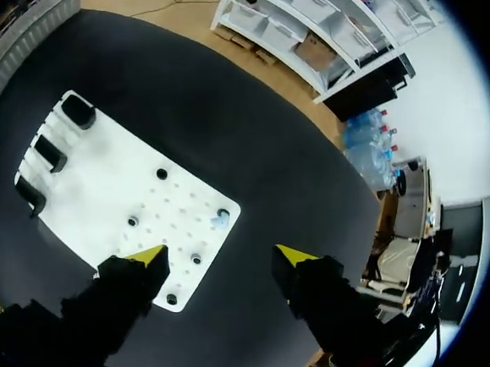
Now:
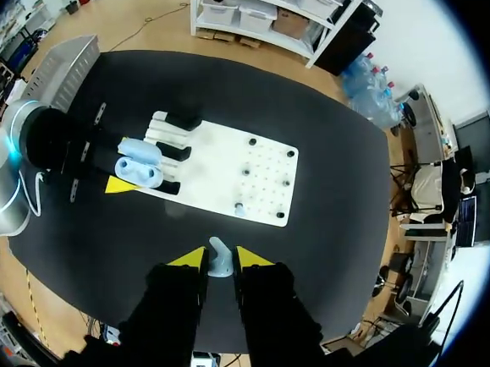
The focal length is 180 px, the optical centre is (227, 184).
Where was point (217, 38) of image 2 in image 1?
[233, 41]
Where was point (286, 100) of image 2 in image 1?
[258, 121]
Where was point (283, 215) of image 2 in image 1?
[175, 300]
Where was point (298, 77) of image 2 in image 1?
[300, 108]
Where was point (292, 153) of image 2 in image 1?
[226, 212]
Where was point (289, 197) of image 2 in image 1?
[197, 278]
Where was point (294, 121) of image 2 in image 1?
[256, 158]
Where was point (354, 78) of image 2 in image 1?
[358, 129]
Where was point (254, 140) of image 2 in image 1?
[163, 172]
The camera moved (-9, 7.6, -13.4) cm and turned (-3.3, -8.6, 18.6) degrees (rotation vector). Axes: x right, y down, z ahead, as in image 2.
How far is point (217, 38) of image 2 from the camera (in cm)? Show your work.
Match in image 1: (233, 41)
Lens distortion: too large to triangulate
Estimated depth ≈ 125.1 cm
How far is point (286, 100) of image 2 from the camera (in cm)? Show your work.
Match in image 1: (258, 121)
Lens distortion: too large to triangulate
Estimated depth ≈ 36.2 cm
